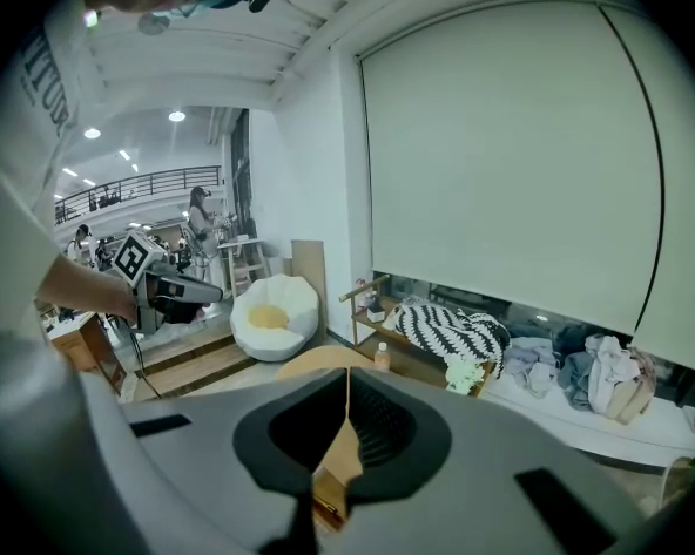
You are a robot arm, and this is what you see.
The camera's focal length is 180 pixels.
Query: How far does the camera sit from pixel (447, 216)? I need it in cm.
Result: Maybe 92cm.
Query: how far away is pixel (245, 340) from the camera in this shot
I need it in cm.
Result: Looks like 137cm.
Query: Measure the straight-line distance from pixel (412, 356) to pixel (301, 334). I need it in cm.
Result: approx 94cm
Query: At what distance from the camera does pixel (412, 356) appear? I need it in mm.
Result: The depth is 915mm.
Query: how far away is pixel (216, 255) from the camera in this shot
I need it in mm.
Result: Roughly 2118mm.
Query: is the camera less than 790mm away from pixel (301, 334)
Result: no
